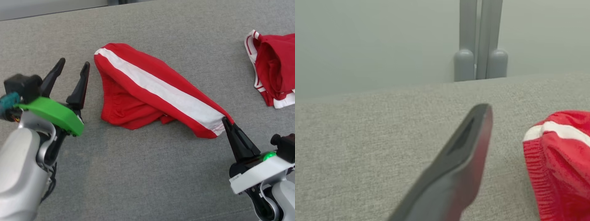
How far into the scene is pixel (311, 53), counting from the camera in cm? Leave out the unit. 60.9
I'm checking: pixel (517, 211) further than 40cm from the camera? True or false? false
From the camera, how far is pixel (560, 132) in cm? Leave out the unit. 17.8
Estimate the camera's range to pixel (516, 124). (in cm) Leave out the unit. 28.6
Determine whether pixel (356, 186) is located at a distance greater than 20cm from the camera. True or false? true
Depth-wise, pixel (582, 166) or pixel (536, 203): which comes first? pixel (582, 166)
